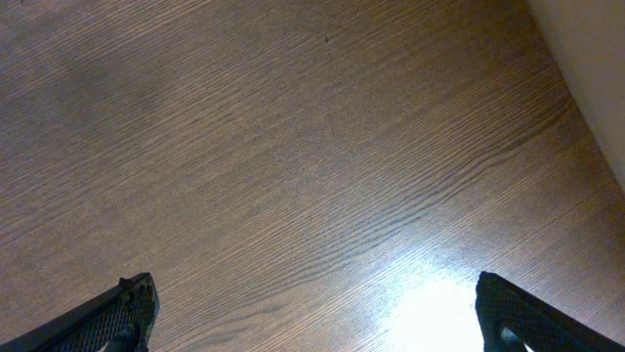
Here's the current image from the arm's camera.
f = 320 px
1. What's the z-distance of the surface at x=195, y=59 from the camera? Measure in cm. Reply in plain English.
The depth of the surface at x=195, y=59 is 28.8 centimeters.
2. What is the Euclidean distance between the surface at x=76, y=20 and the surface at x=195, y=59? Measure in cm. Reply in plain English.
In the real scene, the surface at x=76, y=20 and the surface at x=195, y=59 are separated by 10.8 centimeters, point to point.
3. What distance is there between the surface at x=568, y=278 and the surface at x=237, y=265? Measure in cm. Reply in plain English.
The distance from the surface at x=568, y=278 to the surface at x=237, y=265 is 34.0 centimeters.
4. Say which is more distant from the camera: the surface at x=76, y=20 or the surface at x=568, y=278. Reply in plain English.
Checking the surface at x=76, y=20 against the surface at x=568, y=278, the farther from the camera turns out to be the surface at x=568, y=278.
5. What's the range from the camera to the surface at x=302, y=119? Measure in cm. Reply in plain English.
The distance between the camera and the surface at x=302, y=119 comes out to 29.8 centimeters.
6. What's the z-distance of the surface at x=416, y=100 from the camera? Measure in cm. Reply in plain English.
Relative to the camera, the surface at x=416, y=100 sits at a depth of 31.1 centimeters.
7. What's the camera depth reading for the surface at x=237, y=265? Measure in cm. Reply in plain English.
From where the picture was taken, the surface at x=237, y=265 is about 29.0 centimeters away.
